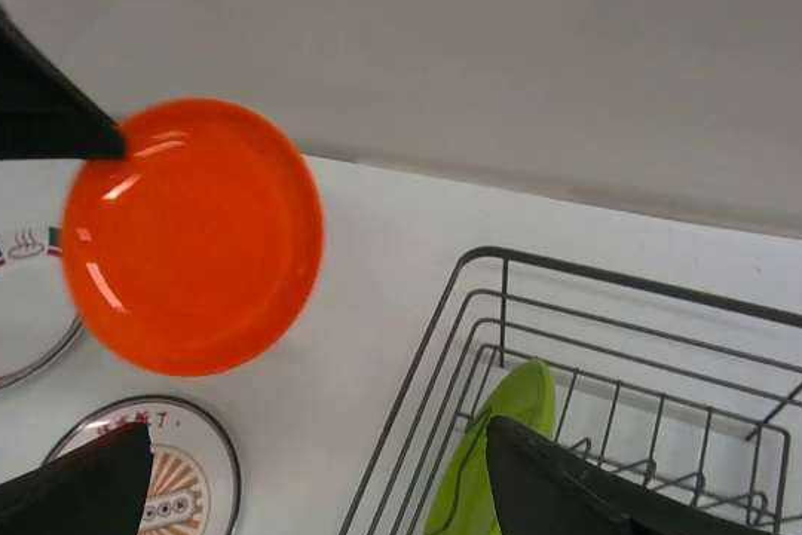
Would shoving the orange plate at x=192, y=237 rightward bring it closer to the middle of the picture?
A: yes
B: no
A: yes
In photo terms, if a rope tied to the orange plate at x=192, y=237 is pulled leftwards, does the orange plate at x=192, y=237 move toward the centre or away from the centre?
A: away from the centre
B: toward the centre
A: away from the centre
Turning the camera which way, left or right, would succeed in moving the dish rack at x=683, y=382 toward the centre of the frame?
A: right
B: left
A: right
